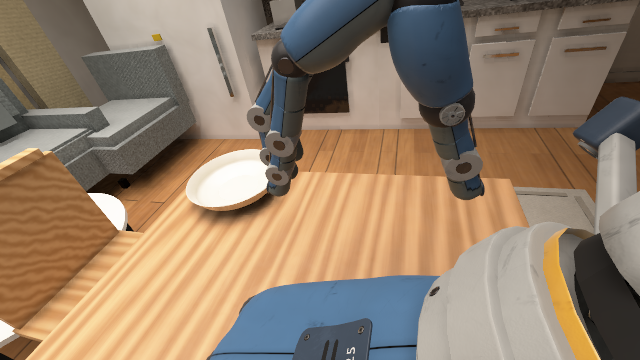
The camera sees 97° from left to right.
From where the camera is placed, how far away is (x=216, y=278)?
2.071 feet

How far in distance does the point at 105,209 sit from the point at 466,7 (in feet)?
8.215

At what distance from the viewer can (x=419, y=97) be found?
197 millimetres

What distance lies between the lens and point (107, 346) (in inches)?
21.40

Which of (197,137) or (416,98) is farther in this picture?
(197,137)

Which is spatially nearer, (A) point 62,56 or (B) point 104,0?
(B) point 104,0

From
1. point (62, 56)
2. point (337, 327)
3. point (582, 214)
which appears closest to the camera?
point (337, 327)

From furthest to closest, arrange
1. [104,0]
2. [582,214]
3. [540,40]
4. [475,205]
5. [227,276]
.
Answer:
[104,0]
[540,40]
[582,214]
[475,205]
[227,276]

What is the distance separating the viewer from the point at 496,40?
6.457 feet

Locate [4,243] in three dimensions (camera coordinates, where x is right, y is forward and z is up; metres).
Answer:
(-0.971, 0.878, -0.195)

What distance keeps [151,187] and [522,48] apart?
2.971 metres

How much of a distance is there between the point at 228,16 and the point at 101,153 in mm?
1389

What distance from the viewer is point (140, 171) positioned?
8.591 ft

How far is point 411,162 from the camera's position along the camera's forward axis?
2138 mm

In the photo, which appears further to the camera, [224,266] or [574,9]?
[574,9]

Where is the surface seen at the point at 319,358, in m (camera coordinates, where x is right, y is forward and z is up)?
(0.000, 0.114, -0.072)

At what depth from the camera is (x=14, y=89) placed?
88.76 inches

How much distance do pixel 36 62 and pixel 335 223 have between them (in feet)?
10.098

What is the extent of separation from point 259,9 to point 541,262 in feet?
10.072

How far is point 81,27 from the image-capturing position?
2.923 metres

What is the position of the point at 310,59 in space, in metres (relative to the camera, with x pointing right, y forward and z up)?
(-0.006, 0.193, 0.081)

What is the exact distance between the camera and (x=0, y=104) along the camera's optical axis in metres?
2.019

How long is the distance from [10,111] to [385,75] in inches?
111.87
